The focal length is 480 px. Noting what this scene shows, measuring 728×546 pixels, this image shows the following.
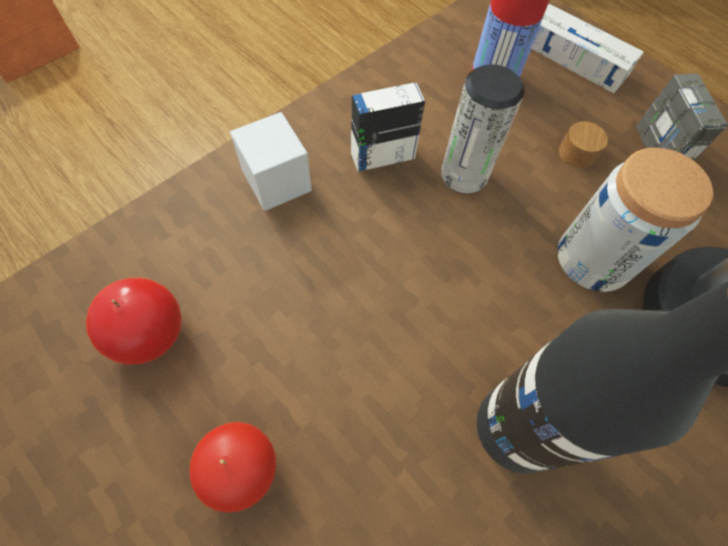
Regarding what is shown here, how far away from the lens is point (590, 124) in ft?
1.799

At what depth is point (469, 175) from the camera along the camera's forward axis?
0.503m

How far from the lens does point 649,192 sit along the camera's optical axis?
1.241 ft

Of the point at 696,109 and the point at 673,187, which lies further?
the point at 696,109

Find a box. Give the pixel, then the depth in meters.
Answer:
(585, 49), 0.594 meters

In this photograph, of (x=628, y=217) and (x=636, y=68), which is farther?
(x=636, y=68)

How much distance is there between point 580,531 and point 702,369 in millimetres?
262

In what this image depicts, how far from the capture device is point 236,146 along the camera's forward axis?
0.495 meters

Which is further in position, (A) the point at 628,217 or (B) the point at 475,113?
(B) the point at 475,113

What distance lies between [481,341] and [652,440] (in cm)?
22.5

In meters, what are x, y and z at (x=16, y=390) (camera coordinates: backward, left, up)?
(-0.430, 0.308, -0.105)

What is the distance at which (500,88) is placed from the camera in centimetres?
42.4

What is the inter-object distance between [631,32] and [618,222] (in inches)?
66.22

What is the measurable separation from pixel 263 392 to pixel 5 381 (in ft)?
0.757

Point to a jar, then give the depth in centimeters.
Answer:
(634,218), 38.7 centimeters

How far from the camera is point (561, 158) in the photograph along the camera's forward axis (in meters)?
0.562

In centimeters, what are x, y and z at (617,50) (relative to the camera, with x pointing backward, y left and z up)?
(-59.2, -31.0, 27.2)

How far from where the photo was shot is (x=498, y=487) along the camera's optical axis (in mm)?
406

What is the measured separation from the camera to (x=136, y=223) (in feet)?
1.668

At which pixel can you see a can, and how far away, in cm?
(480, 126), 44.1 cm
